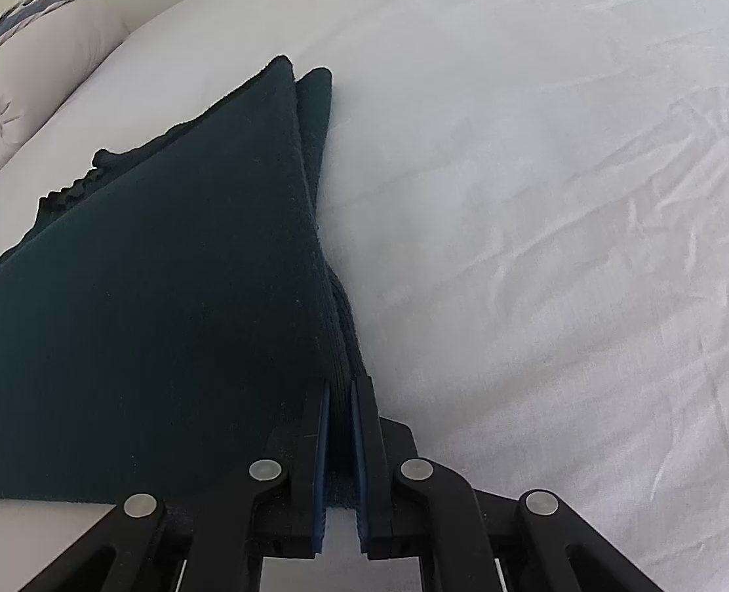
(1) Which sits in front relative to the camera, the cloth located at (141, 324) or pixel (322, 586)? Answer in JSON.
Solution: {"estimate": "pixel (322, 586)"}
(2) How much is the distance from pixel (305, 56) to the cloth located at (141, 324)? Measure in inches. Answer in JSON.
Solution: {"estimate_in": 13.3}
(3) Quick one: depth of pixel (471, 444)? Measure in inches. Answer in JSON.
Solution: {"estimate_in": 6.0}
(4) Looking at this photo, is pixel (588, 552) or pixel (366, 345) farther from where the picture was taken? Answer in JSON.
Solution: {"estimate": "pixel (366, 345)"}
